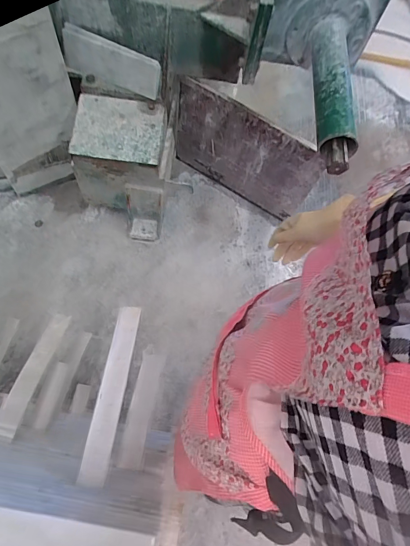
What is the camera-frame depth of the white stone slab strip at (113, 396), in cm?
51.1
